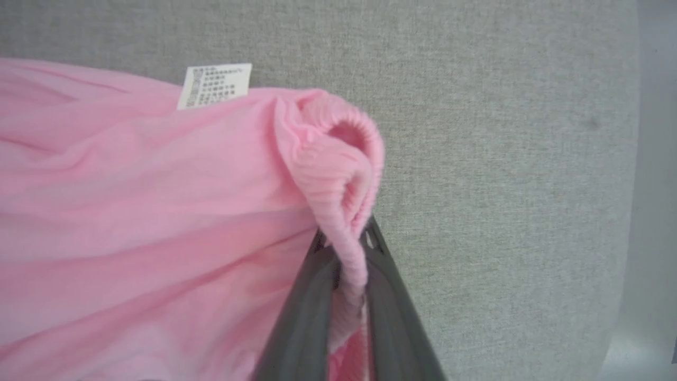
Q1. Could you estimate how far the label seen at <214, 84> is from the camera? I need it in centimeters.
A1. Roughly 11.1 centimeters.

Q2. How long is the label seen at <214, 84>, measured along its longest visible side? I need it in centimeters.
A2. About 2.8 centimeters, I think.

